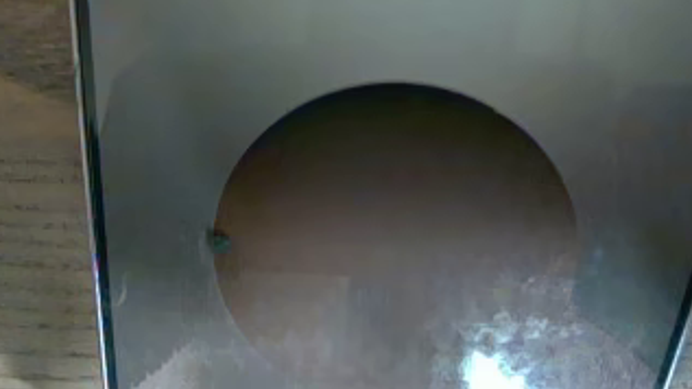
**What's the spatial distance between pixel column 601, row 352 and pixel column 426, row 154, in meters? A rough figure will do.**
approx. 0.04 meters

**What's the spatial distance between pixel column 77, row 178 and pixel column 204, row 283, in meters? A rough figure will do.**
approx. 0.02 meters

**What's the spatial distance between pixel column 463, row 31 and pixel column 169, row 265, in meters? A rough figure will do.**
approx. 0.05 meters

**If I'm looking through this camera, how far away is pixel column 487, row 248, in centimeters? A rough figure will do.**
approx. 9 centimeters

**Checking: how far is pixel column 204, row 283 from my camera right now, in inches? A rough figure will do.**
approx. 4 inches

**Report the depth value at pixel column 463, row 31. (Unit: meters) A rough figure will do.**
approx. 0.08 meters

